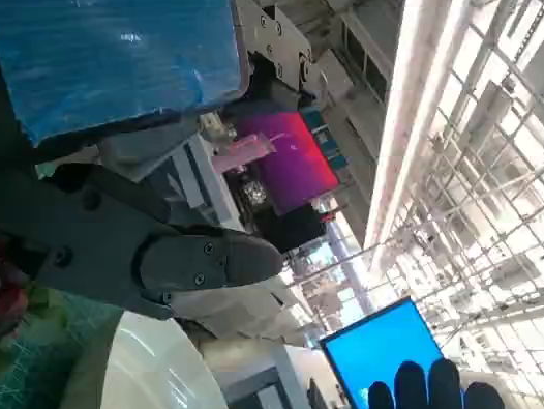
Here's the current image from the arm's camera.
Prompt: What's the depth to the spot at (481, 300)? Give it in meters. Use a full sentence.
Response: The camera sees the spot at (481, 300) at a depth of 5.05 meters.

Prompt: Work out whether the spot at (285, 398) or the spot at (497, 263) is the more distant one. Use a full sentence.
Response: Of the pair the spot at (285, 398) and the spot at (497, 263), the one farther out is the spot at (497, 263).

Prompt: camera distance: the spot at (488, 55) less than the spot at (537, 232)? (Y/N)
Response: Y

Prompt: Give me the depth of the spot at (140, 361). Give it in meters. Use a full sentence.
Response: Relative to the camera, the spot at (140, 361) sits at a depth of 0.39 meters.

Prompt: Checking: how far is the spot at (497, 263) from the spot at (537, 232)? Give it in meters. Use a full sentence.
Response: The real-world distance between the spot at (497, 263) and the spot at (537, 232) is approximately 0.79 meters.

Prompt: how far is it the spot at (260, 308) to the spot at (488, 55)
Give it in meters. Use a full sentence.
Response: The Euclidean distance from the spot at (260, 308) to the spot at (488, 55) measures 2.79 meters.

